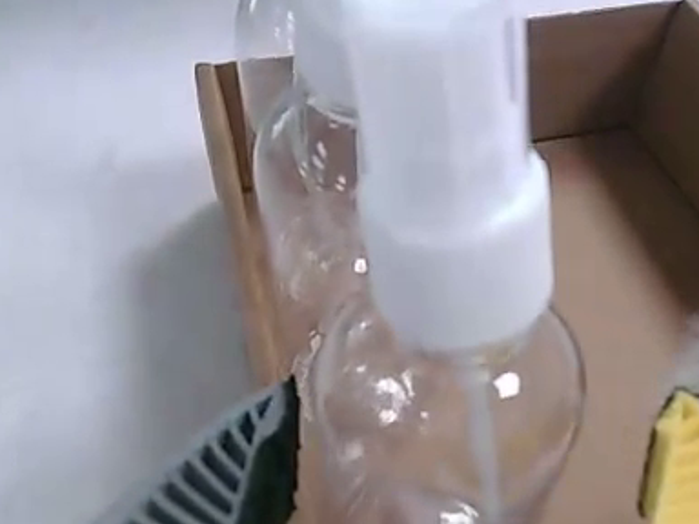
> how far between point (694, 57) and point (111, 190)
[cm] No need to be exact. Leave out the unit.
20
> how far between point (266, 437) and point (111, 213)
[cm] No need to be exact. Leave out the unit.
19
> how far between point (692, 235) and point (20, 88)
[cm] No need to be exact. Leave out the unit.
26
